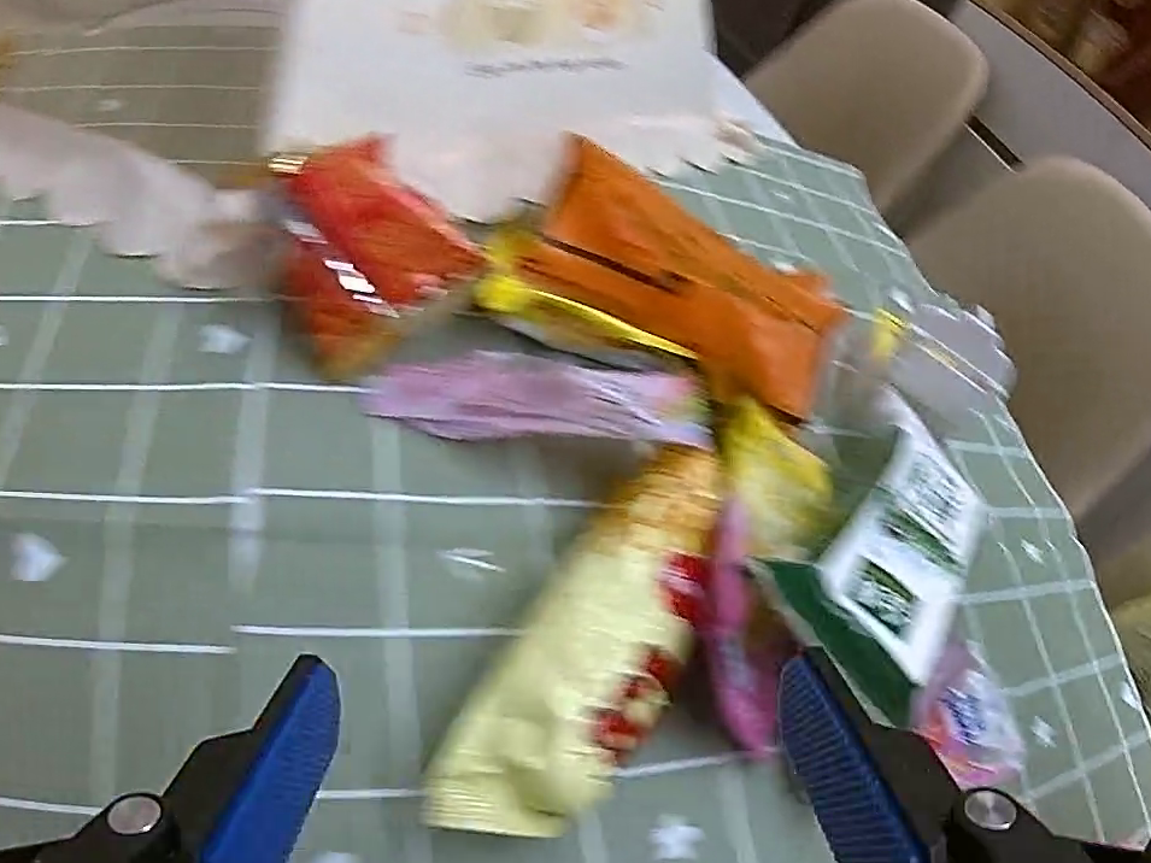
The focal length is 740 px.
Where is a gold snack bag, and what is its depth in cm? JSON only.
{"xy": [579, 690], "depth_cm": 19.2}
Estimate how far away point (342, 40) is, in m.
0.264
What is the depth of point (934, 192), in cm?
106.6
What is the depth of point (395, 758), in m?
0.192
